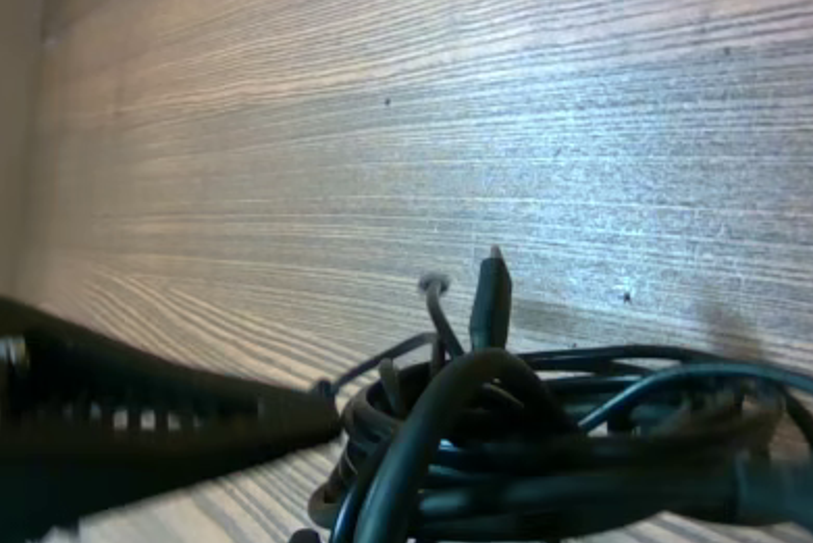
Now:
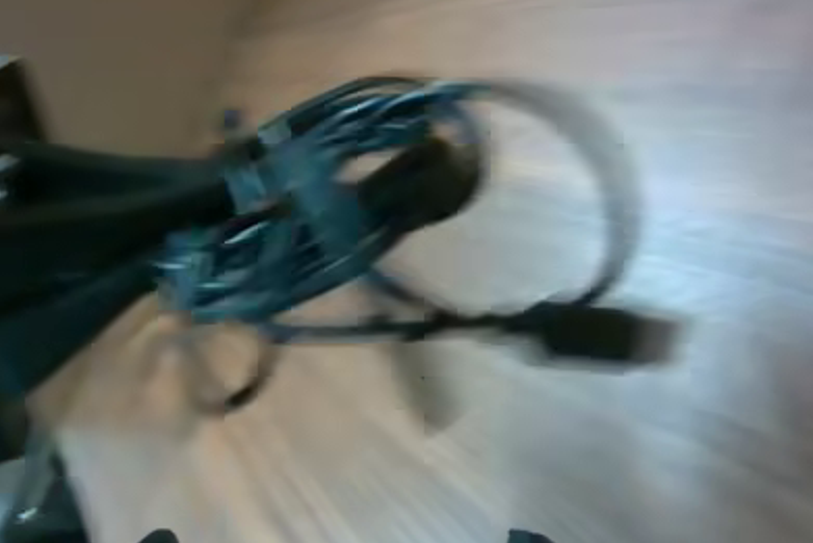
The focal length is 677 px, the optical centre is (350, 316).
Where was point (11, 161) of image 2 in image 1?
moved
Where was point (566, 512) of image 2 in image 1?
hidden
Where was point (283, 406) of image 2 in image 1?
hidden
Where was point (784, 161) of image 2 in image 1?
out of view
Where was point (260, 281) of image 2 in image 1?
moved
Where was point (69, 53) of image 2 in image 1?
out of view
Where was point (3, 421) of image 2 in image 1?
moved
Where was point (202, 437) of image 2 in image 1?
hidden
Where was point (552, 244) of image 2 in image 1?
[370, 144]
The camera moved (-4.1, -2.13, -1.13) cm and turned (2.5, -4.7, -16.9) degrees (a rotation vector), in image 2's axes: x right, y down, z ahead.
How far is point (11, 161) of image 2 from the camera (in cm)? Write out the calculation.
In image 1: it moved, so can't triangulate
Depth by eye: about 17.8 cm
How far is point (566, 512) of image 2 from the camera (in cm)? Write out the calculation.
In image 1: hidden, so can't triangulate
Depth by eye: about 27.1 cm
